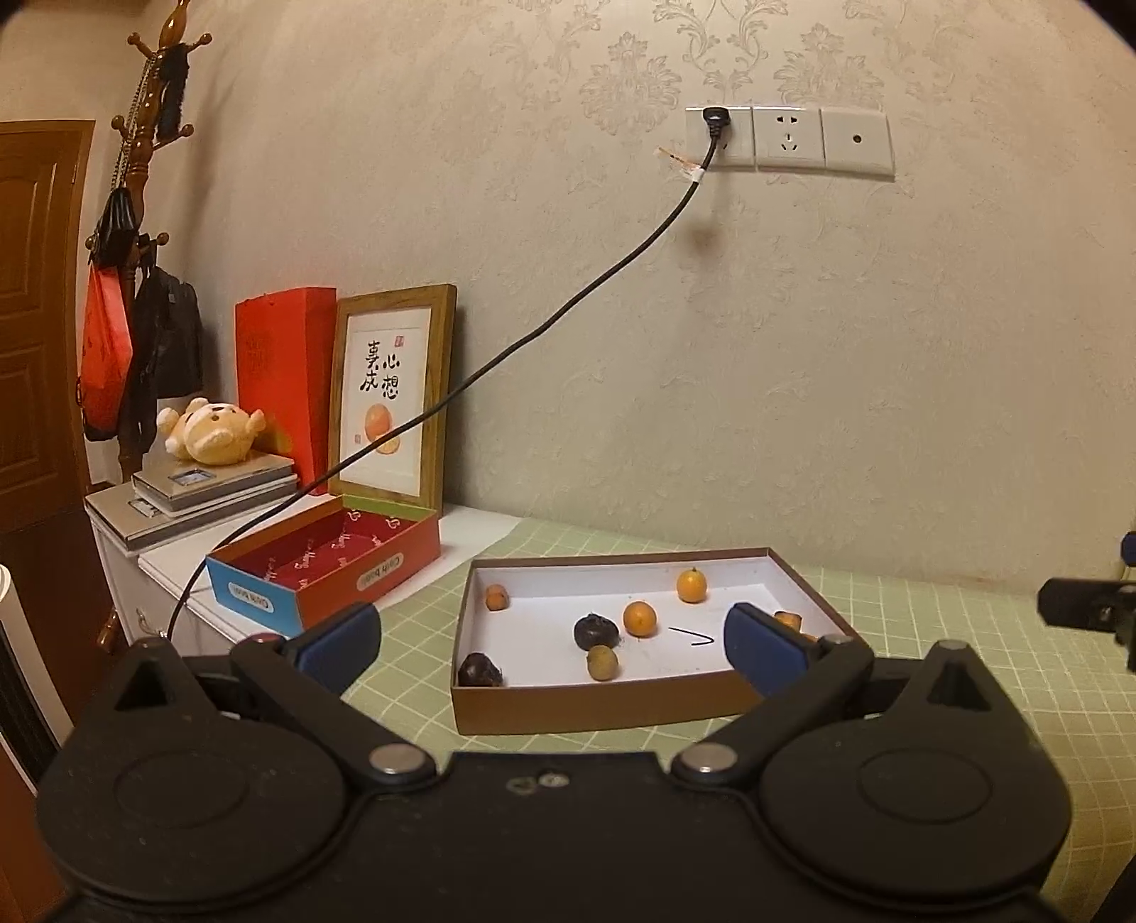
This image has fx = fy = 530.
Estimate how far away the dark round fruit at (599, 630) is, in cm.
46.8
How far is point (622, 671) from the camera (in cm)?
42.5
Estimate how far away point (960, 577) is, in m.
0.533
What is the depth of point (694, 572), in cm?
53.2
